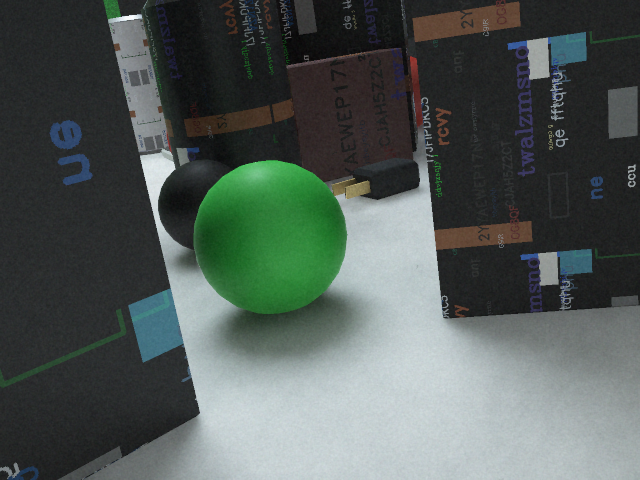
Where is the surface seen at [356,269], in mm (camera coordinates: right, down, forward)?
(14, 12, 255)

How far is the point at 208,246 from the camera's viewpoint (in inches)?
8.05

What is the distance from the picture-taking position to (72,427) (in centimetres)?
14.6

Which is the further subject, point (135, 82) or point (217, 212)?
point (135, 82)

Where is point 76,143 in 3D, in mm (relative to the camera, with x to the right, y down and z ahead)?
(-52, -21, 139)

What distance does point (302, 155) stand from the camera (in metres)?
0.404

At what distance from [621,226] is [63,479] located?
0.520 feet

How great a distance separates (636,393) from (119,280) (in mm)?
122

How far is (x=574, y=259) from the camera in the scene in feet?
0.620

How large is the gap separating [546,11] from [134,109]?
1.777 ft

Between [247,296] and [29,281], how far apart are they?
0.080 metres

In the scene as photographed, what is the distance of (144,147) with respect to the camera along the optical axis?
2.163ft

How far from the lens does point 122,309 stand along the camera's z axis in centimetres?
15.1

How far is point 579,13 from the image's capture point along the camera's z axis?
16.8 centimetres

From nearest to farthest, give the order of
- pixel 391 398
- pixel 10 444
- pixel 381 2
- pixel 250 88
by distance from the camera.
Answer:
pixel 10 444 < pixel 391 398 < pixel 250 88 < pixel 381 2

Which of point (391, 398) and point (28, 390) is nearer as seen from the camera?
point (28, 390)

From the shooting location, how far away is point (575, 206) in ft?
0.604
